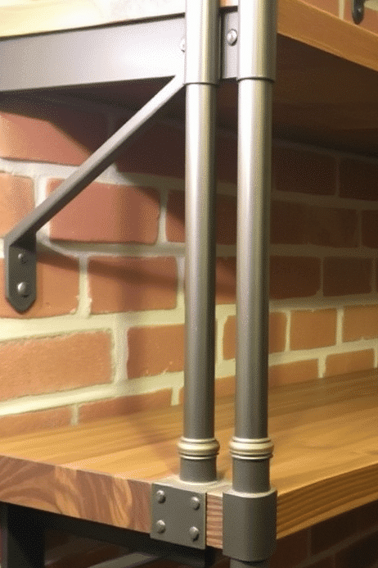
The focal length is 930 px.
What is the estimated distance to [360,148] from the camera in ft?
4.96

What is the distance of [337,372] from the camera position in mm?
1538

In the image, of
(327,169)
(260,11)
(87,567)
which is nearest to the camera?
(260,11)

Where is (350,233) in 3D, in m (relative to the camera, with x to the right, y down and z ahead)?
(0.28, -0.09, 1.57)

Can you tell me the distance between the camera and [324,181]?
4.92 ft

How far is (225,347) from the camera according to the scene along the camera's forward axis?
4.19ft

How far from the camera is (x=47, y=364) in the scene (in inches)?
40.6

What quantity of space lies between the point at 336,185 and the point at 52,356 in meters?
0.68

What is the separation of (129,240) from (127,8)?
0.36 metres

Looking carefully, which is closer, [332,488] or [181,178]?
[332,488]

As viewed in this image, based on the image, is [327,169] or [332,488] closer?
[332,488]

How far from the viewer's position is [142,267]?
1.15 metres

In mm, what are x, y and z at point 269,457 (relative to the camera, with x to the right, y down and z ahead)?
(64, 137, 723)

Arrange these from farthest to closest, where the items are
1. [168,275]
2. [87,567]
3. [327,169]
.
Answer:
[327,169]
[168,275]
[87,567]

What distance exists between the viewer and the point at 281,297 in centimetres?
140

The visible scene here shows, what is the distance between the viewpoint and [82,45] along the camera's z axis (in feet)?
2.86

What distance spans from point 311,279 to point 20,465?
28.2 inches

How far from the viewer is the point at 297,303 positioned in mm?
1440

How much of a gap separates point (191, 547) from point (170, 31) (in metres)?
0.43

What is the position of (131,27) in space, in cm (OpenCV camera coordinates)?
(-5, -22, 82)

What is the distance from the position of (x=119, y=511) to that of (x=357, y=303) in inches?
35.1

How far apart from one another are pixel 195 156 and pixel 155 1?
0.14 m

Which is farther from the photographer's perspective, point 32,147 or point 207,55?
point 32,147
